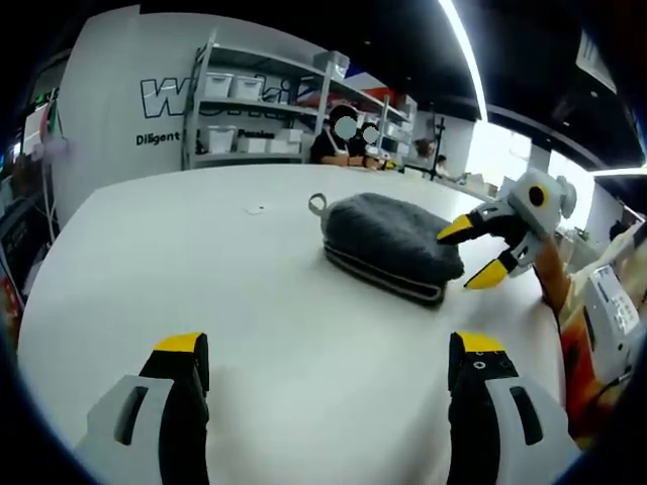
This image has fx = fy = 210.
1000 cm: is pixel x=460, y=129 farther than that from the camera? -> no
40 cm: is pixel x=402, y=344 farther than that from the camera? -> no
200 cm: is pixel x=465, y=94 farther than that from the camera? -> yes
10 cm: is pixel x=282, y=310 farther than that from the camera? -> yes
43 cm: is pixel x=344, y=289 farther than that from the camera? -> no
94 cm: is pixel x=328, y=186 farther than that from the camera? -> no
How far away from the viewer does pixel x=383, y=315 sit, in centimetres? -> The depth is 20.2 cm.
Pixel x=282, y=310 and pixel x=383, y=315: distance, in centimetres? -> About 10.0 cm, straight-line.
